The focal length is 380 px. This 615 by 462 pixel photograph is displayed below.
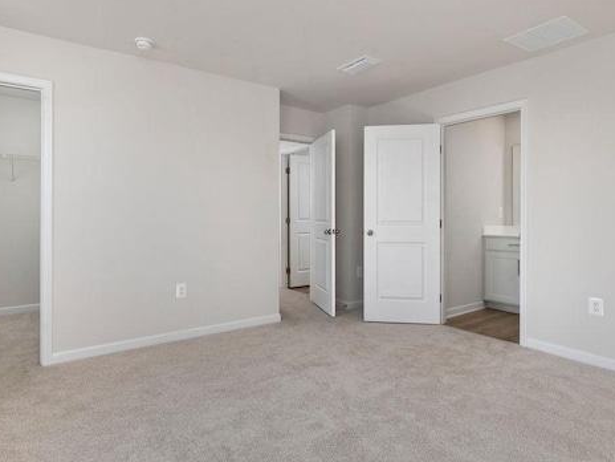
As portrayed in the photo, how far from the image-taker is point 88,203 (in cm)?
290

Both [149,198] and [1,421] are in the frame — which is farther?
[149,198]

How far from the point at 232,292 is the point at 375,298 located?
1560 millimetres

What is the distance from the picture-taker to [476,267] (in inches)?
186

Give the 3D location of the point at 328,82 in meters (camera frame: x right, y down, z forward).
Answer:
(0.20, -1.51, 3.82)

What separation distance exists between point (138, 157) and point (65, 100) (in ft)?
2.20

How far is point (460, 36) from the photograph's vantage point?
2.85 metres

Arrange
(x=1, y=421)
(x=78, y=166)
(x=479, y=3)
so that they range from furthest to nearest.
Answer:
(x=78, y=166) > (x=479, y=3) > (x=1, y=421)

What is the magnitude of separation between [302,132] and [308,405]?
11.4ft

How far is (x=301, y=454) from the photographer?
1.82 meters

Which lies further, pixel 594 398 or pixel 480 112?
pixel 480 112

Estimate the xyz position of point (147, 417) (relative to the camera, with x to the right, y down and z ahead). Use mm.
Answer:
(-891, 1030, 2098)

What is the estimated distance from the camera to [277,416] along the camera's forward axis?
2153mm

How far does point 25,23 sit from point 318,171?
315 cm

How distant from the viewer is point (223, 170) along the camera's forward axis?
3626 mm

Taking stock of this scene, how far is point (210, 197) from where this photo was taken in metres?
3.56

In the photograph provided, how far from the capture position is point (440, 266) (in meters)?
4.13

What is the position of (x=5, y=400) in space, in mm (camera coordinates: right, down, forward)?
(-1827, 1020, 2226)

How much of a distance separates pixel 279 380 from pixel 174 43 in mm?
2618

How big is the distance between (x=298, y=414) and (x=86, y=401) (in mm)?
1280

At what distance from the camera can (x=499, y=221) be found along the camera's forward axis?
16.2 ft

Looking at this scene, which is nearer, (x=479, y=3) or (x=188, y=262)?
(x=479, y=3)

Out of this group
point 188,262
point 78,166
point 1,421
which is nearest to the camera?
point 1,421
